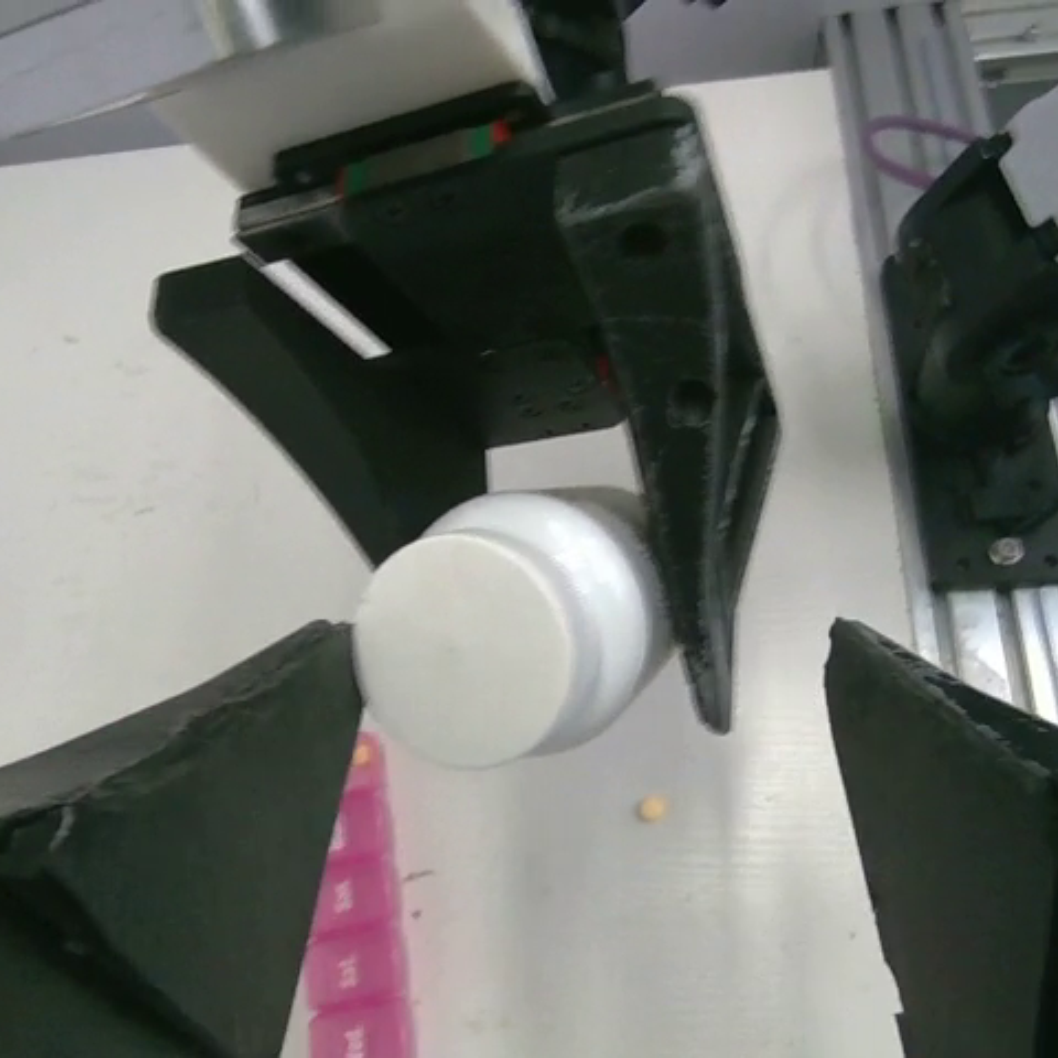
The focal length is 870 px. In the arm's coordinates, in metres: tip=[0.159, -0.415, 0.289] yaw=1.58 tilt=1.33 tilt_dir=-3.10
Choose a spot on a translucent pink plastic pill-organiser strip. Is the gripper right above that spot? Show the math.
Translucent pink plastic pill-organiser strip: pixel (353, 970)
Where the gripper would land: (592, 642)
Offset right in the image: about -0.141 m
Offset up in the image: about -0.056 m
Image right, in the arm's axes = (cos(yaw), sin(yaw)) = (cos(1.58), sin(1.58)) = (-0.009, 1.000)
Image up, in the arm's axes = (-sin(yaw), cos(yaw)) = (-1.000, -0.009)
Move = offset right * image right + offset up * image up = -0.141 * (-0.009, 1.000) + (-0.056) * (-1.000, -0.009) = (0.057, -0.140) m
New position = tip + move = (0.159, -0.415) + (0.057, -0.140) = (0.216, -0.555) m
Distance to move = sqrt(0.057^2 + (-0.140)^2) = 0.151 m
Lined up (within 0.02 m)? 0.151 >= 0.02, so no
